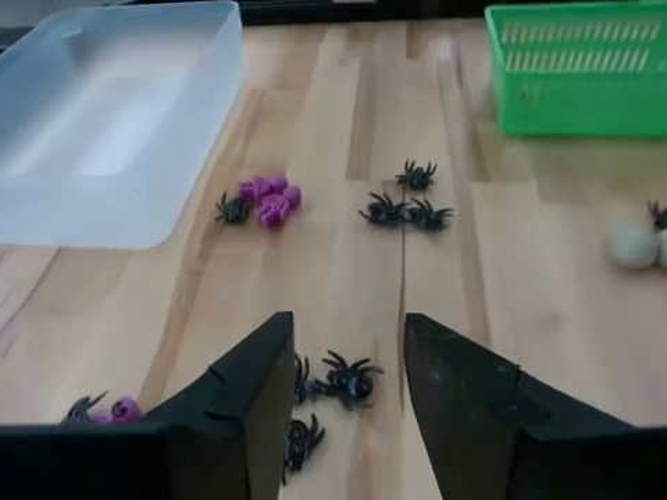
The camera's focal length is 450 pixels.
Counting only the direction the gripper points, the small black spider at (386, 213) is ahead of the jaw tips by 187 millimeters.
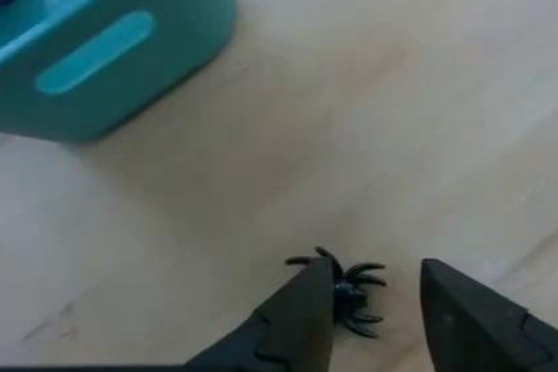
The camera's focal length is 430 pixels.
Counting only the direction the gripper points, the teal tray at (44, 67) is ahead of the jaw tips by 7 millimeters.
